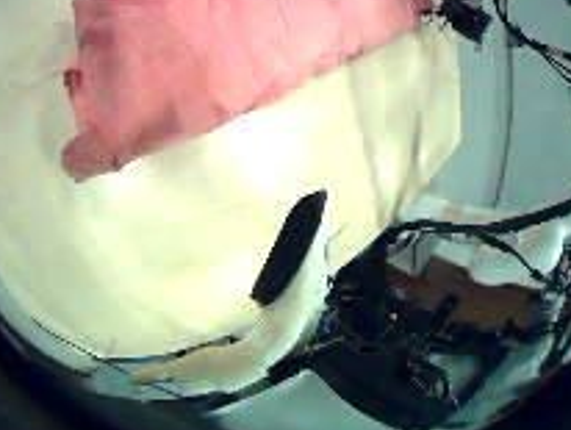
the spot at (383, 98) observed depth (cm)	29.4
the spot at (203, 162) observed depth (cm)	21.0
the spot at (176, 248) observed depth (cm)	24.7
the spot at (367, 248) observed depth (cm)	54.9
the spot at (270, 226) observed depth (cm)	29.4
